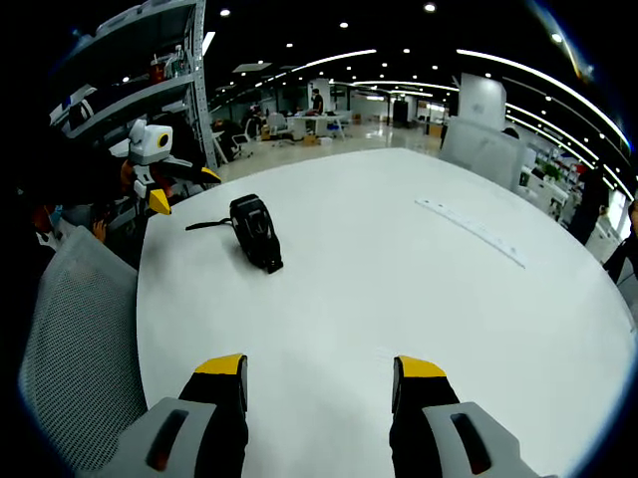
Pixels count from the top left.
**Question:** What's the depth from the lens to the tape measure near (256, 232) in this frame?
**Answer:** roughly 10 in

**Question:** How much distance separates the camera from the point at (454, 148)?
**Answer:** roughly 31 in

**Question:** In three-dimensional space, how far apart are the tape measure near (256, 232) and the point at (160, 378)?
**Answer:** roughly 9 in

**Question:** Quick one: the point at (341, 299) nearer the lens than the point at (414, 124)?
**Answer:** yep

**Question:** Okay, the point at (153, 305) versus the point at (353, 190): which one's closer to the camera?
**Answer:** the point at (153, 305)

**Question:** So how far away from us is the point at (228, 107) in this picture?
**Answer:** roughly 165 in

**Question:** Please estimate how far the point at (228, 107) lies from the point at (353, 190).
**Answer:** roughly 230 in

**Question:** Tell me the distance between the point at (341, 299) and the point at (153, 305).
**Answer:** roughly 11 in

